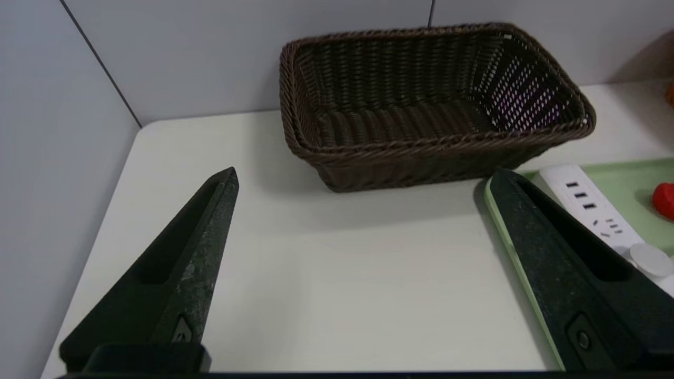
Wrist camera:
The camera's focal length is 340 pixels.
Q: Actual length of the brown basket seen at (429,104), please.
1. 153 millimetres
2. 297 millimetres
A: 2.
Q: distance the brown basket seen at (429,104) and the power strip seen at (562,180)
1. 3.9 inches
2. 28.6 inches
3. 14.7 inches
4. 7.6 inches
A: 4.
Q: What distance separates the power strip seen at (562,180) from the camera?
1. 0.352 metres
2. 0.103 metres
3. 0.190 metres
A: 1.
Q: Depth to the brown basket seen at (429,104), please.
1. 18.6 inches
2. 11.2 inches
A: 1.
